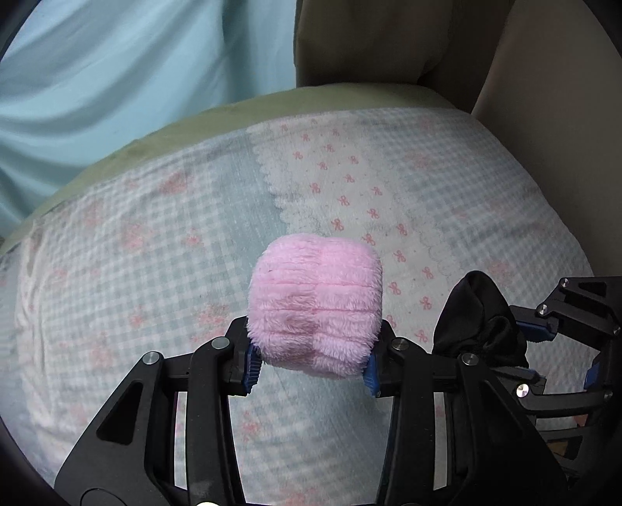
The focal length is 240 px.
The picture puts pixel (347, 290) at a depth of 0.089 meters.
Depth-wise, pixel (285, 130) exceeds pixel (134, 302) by 0.129 meters.
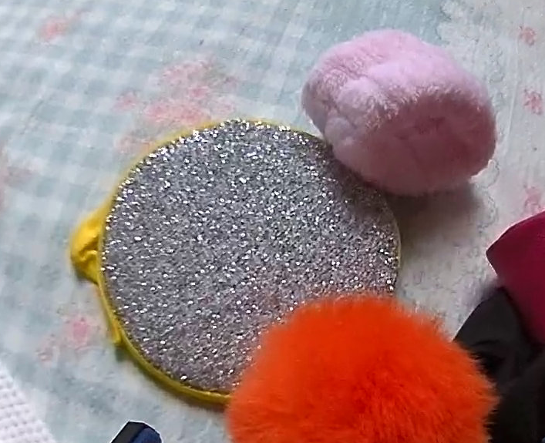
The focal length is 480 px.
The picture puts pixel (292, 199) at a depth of 0.169 meters.
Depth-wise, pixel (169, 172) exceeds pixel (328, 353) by 0.064 meters.
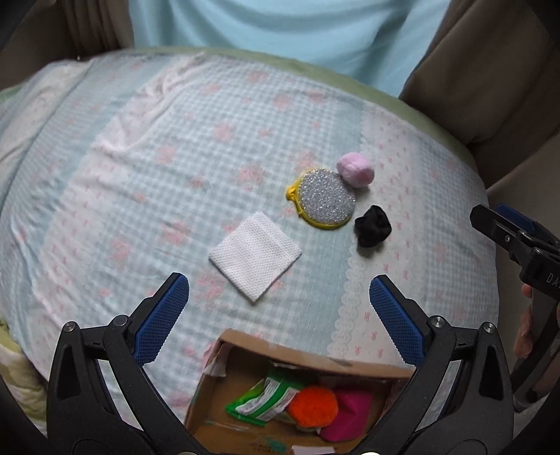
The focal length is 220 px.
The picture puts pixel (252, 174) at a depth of 0.369 meters.
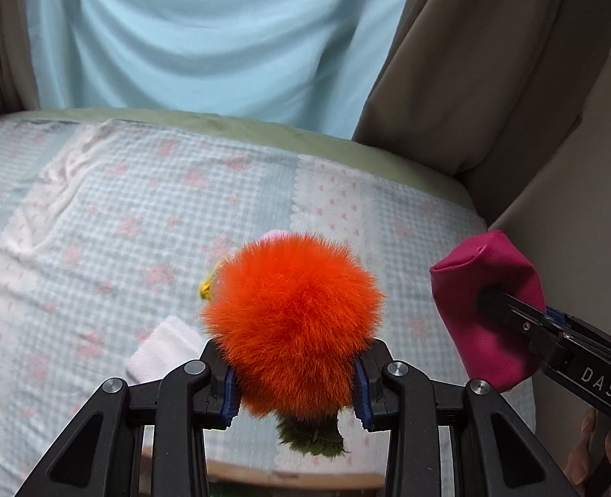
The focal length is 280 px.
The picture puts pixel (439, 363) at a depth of 0.423 meters.
